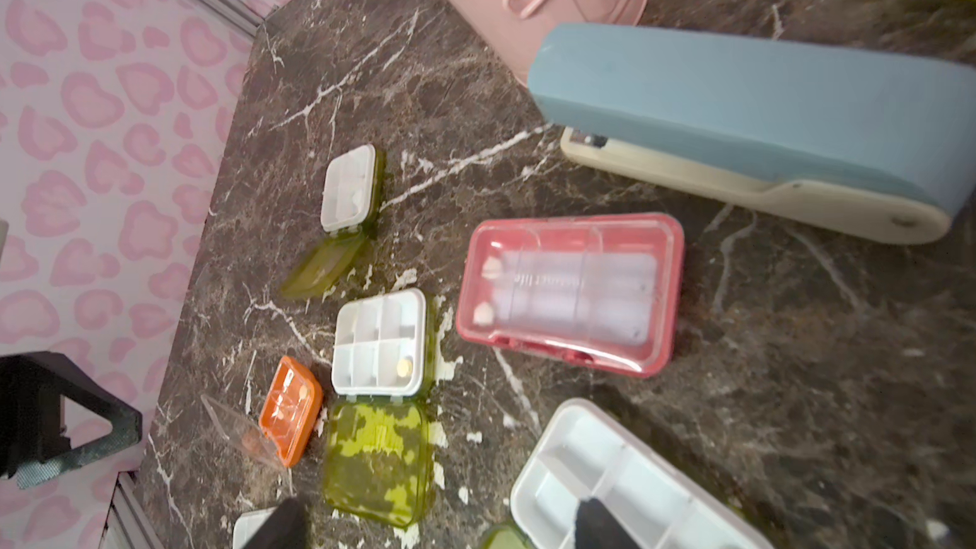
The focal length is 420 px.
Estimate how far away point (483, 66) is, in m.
0.315
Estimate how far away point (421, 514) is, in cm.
25.9
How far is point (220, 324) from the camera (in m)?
0.531
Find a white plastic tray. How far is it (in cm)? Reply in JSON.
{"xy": [379, 324], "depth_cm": 29.7}
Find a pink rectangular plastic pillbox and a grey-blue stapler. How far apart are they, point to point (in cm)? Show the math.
Pink rectangular plastic pillbox: at (572, 285), depth: about 22.1 cm
Grey-blue stapler: at (850, 140), depth: about 12.7 cm
Offset in the image plane: about 6.7 cm
Depth offset = 22.1 - 12.7 = 9.4 cm
Total distance = sqrt(offset in the image plane^2 + depth offset^2) = sqrt(6.7^2 + 9.4^2) = 11.5 cm
